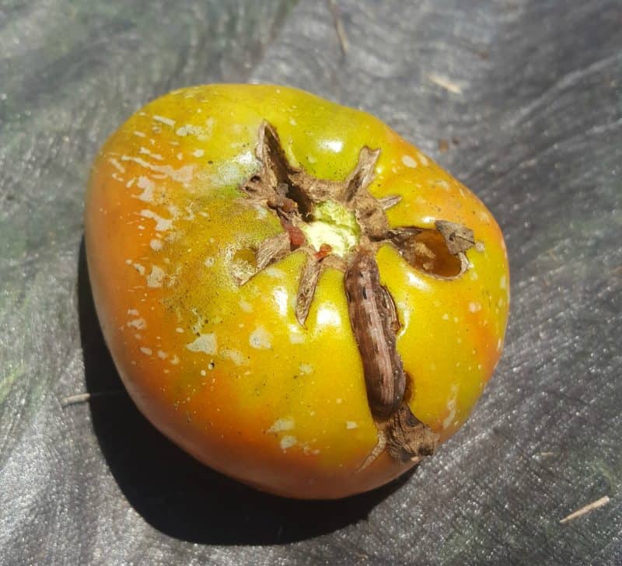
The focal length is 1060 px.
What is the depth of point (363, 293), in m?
0.174
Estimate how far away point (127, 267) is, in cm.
17.8
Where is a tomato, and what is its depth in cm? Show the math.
Location: (293, 287)
Edges: (113, 138), (461, 424)
Size in pixels = √((461 - 113)² + (424 - 138)²) = 450 px
Physical size ≈ 7.6 cm
Distance from the camera = focal length × physical size / size in pixels = 1060 × 7.6 / 450 = 17.9 cm
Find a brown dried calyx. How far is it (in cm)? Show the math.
Location: (358, 270)
Edges: (264, 121), (435, 448)
Size in pixels = √((435 - 264)² + (448 - 121)²) = 369 px
Physical size ≈ 6.3 cm
Distance from the camera = focal length × physical size / size in pixels = 1060 × 6.3 / 369 = 18.1 cm
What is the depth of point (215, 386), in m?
0.172
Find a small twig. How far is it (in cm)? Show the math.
Location: (85, 397)
Edges: (61, 403), (120, 389)
Size in pixels = √((120 - 61)² + (403 - 389)²) = 61 px
Physical size ≈ 1.2 cm
Distance from the camera = focal length × physical size / size in pixels = 1060 × 1.2 / 61 = 20.9 cm
